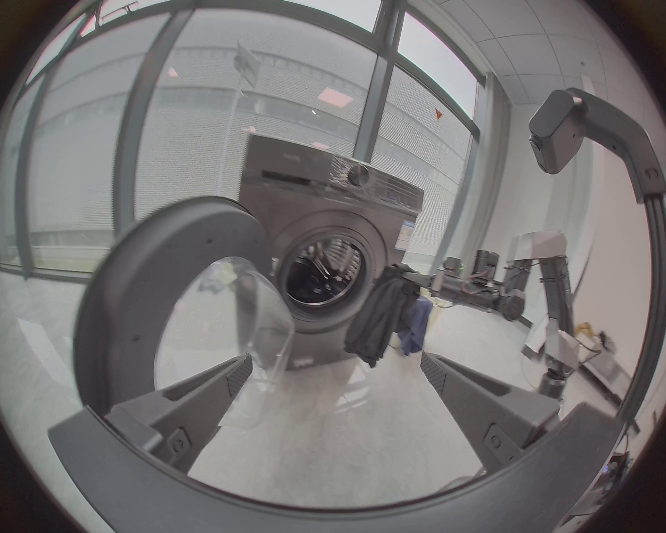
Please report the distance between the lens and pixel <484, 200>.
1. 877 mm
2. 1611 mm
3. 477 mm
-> 2.
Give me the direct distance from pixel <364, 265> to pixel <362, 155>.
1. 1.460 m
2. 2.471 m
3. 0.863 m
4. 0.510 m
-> 3.
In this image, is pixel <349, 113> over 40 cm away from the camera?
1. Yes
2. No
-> 1.
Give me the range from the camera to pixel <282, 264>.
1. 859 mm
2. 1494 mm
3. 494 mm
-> 3.
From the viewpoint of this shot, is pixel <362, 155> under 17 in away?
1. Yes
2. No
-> 2.
